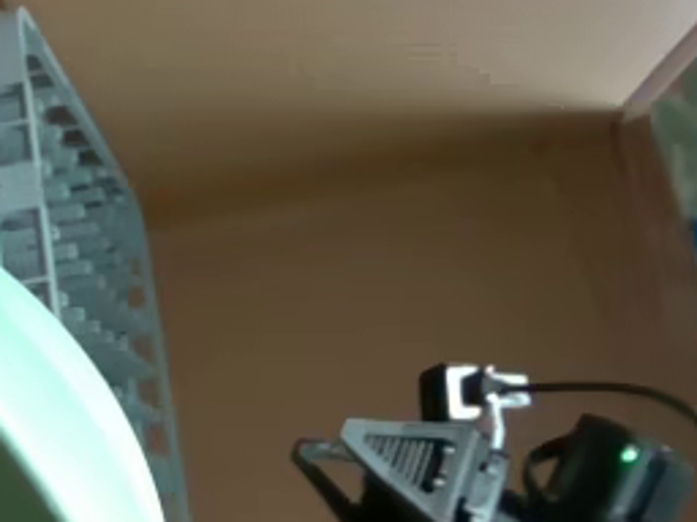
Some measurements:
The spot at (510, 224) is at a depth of 1.19 m.
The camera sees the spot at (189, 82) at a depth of 0.85 m.
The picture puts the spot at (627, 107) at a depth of 1.18 m.
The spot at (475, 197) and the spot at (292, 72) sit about 0.40 m from each other.
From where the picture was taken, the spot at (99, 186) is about 0.91 m away.
